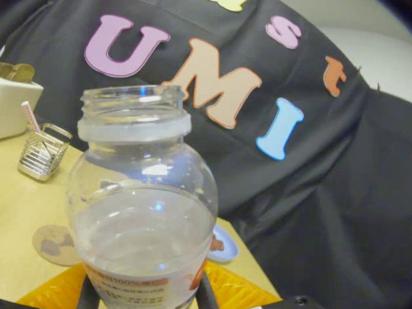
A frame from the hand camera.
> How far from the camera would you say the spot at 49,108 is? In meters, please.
0.690 meters
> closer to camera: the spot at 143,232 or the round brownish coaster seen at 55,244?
the spot at 143,232
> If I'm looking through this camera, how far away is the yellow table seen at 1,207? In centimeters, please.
18.7 centimeters
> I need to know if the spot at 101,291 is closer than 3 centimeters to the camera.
nope
